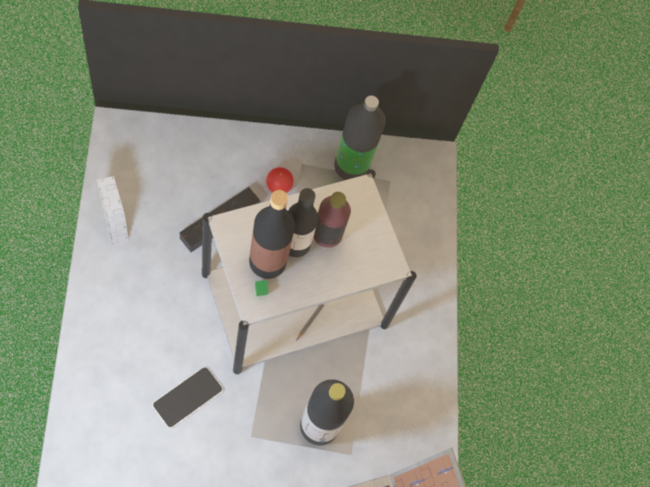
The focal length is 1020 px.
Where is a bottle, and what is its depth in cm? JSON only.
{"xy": [331, 220], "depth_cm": 196.9}
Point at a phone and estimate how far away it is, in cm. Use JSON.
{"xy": [187, 397], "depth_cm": 225.6}
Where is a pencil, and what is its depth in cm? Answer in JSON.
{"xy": [310, 320], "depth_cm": 234.0}
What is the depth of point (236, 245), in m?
2.061
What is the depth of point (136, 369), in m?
2.275
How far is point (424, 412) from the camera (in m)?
2.315
